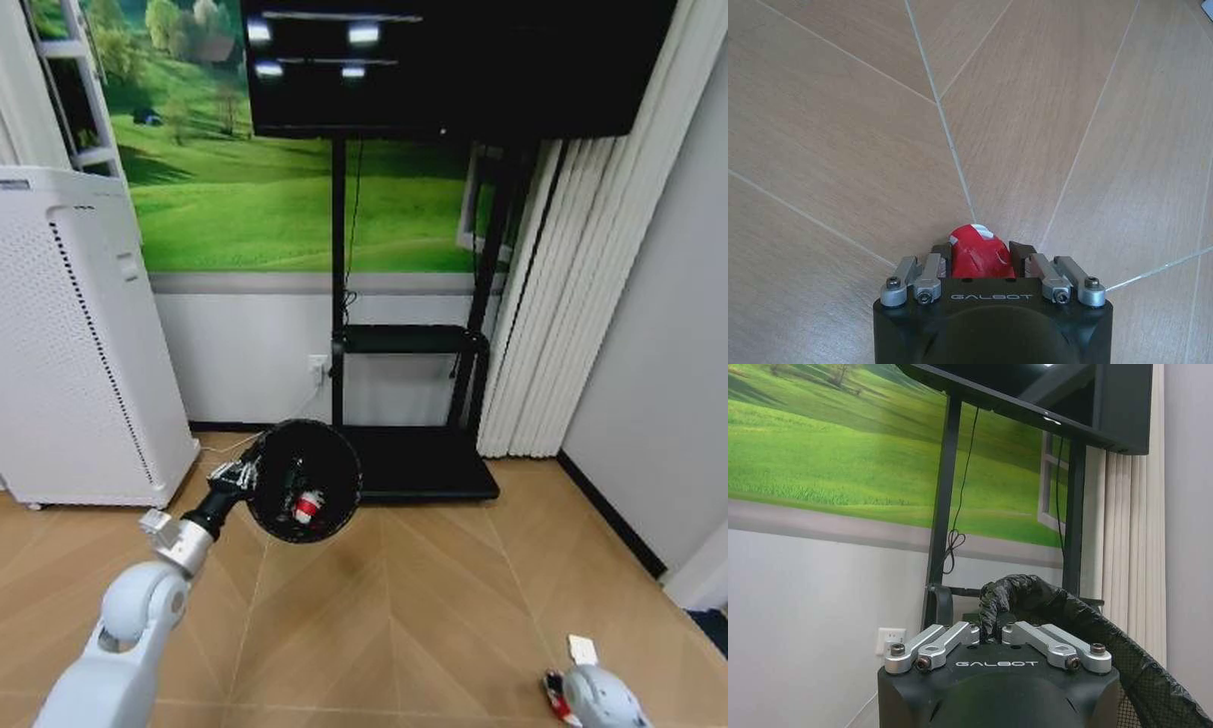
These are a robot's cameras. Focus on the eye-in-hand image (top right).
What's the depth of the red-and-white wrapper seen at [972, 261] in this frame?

Roughly 18.9cm from the viewpoint.

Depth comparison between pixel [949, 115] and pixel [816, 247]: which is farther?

That's pixel [949, 115].

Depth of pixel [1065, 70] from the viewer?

About 32.9cm.

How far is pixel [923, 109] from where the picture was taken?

Maybe 27.2cm.

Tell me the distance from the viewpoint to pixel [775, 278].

Depth: 20.2cm.

